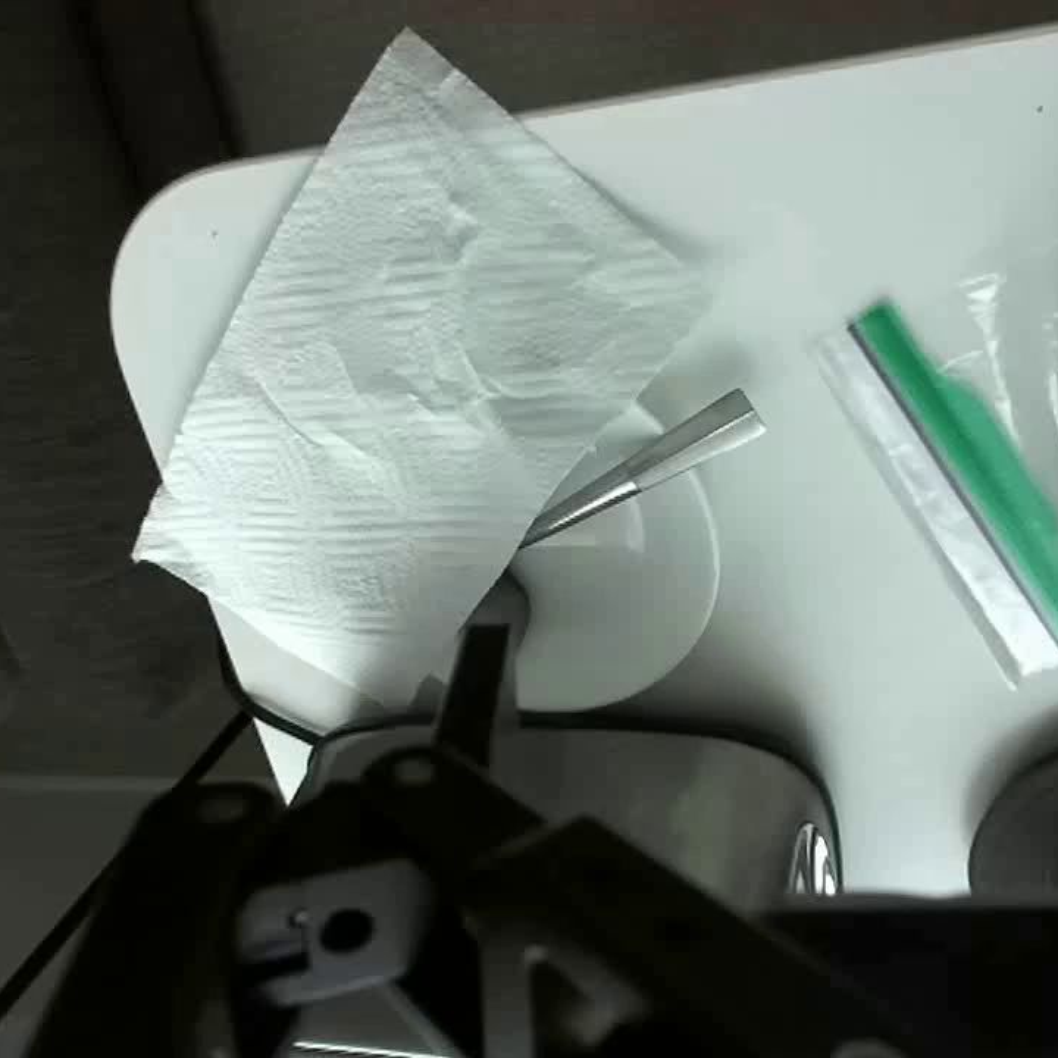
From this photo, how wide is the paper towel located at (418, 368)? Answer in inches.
About 6.3in.
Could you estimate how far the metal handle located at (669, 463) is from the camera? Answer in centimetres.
It's roughly 42.9cm from the lens.
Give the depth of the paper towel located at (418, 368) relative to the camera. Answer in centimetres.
The depth is 43.6cm.
